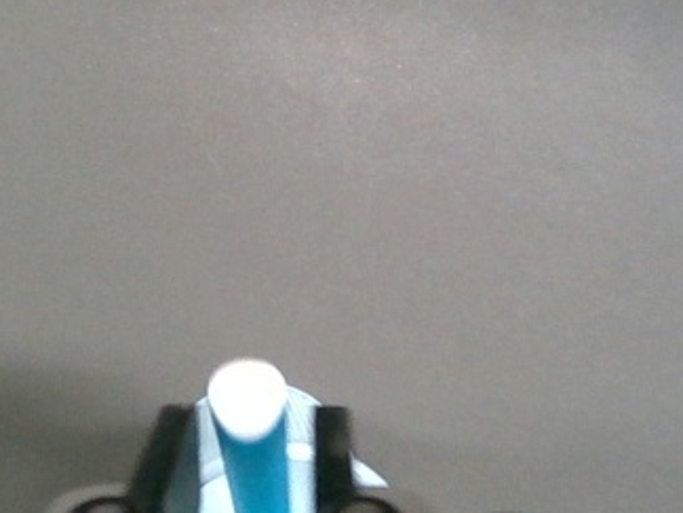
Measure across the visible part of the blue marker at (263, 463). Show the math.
Real span ~ 1.1 cm
Opposite edges: (224, 465), (287, 463)
Apparent span = sqrt((287 - 224)**2 + (465 - 463)**2) = 63 px
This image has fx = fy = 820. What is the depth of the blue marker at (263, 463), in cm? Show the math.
Distance from the camera = focal length * real span / apparent span = 820 * 1.1 / 63 = 14.3 cm
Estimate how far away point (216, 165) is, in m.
0.337
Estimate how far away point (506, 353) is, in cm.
35.3
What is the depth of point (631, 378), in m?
0.361
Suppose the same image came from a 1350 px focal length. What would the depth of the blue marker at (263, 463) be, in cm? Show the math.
Distance from the camera = focal length * real span / apparent span = 1350 * 1.1 / 63 = 23.6 cm
